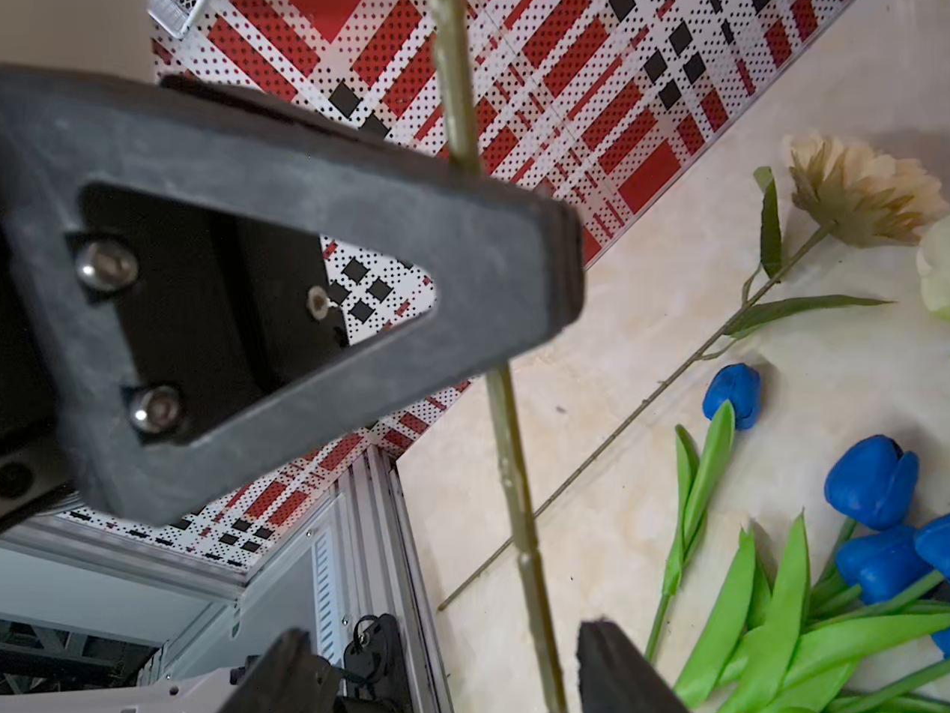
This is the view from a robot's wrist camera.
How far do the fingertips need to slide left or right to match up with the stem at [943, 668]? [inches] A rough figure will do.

9 to the right

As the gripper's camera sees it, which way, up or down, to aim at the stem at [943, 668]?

down

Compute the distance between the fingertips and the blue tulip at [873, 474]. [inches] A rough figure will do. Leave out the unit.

11

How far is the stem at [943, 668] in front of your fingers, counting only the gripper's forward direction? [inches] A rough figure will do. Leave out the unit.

3

